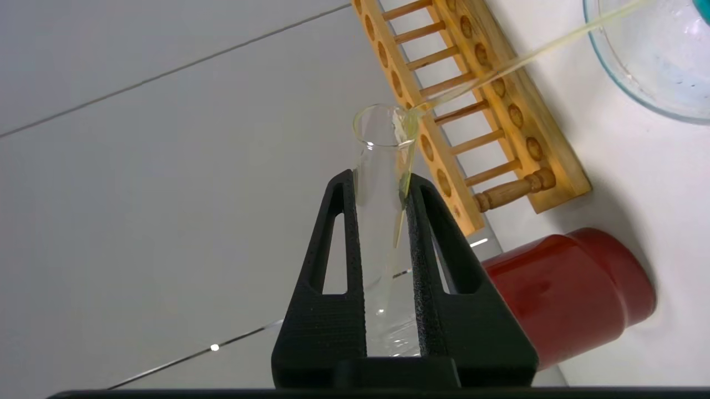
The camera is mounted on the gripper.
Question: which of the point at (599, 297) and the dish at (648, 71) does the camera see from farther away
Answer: point at (599, 297)

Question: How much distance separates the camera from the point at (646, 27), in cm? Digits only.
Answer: 14.8

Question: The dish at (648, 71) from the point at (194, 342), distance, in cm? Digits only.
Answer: 50.8

